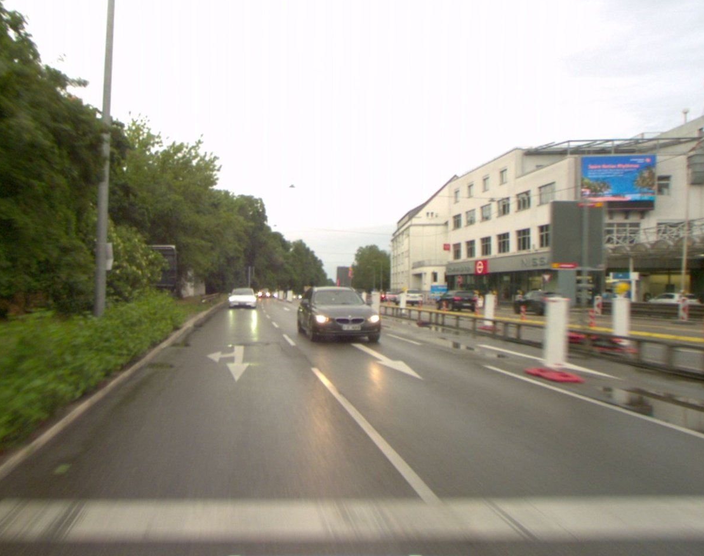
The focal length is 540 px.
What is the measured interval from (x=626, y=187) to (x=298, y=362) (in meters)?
48.3

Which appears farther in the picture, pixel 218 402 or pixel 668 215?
pixel 668 215

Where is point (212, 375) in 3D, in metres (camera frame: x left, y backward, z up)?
(2.62, -9.46, -1.78)

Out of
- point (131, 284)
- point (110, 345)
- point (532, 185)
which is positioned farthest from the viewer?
point (532, 185)

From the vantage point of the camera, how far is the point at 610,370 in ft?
37.9

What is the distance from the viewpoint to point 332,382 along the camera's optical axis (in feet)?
30.1

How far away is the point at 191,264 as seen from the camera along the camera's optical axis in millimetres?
33639

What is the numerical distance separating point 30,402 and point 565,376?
356 inches

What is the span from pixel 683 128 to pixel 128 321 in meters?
59.5

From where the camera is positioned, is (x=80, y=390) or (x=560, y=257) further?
(x=560, y=257)

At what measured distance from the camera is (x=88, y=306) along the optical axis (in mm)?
15456

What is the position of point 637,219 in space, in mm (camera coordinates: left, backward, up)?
(-23519, -53548, 4955)

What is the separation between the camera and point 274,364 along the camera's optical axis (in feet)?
36.7

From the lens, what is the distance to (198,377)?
914cm

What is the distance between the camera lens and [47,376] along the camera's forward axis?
20.0ft

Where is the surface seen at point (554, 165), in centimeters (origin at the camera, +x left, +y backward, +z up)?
(-1766, -5578, 1038)

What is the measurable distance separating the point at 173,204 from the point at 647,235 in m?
42.1

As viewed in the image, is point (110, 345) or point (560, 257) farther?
point (560, 257)

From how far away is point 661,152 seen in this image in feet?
178

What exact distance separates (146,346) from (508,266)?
5683cm

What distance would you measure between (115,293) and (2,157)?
11.5 m

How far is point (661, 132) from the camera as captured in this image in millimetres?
64064

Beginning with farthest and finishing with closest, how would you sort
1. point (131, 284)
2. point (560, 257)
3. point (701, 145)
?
point (701, 145) > point (131, 284) > point (560, 257)
